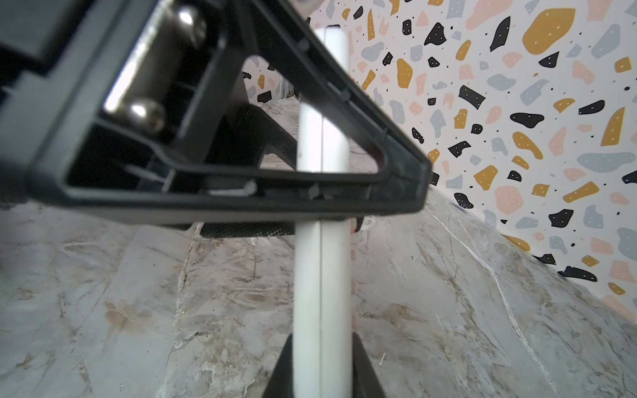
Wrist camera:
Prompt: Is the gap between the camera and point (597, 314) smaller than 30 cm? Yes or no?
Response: No

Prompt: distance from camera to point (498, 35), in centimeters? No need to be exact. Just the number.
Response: 46

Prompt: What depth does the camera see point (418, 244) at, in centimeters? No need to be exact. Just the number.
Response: 47

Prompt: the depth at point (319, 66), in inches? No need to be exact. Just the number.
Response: 3

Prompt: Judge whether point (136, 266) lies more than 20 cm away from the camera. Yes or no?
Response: Yes

